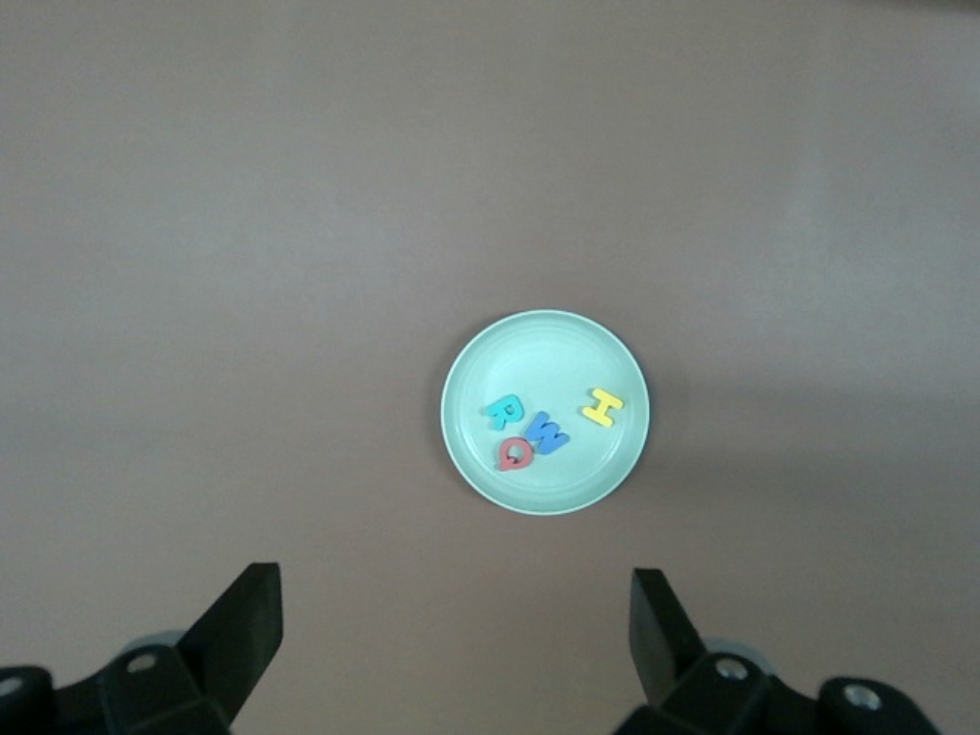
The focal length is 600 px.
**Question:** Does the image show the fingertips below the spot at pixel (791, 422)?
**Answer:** yes

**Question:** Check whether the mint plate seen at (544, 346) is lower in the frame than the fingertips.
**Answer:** no

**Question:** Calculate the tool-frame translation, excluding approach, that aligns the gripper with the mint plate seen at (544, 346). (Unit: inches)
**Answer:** 2.3 in to the right / 2.0 in up

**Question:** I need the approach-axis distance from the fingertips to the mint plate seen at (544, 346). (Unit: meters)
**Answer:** about 0.427 m

